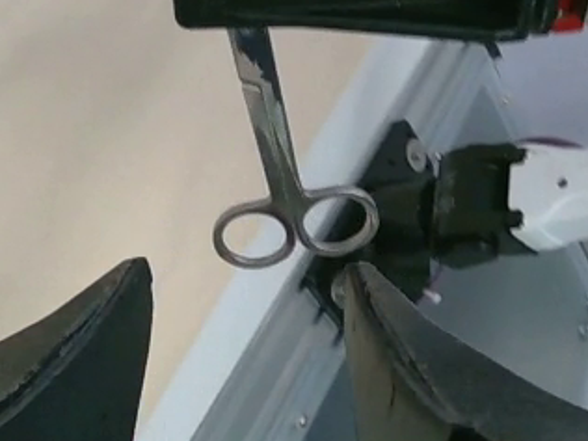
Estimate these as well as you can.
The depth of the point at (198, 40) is 19.5 in.
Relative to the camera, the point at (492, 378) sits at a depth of 3.5 in.
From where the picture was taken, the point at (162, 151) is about 18.5 in away.
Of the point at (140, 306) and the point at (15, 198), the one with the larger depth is the point at (15, 198).
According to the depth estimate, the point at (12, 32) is 15.6 in from the camera.
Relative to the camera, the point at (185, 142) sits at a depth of 19.0 in.
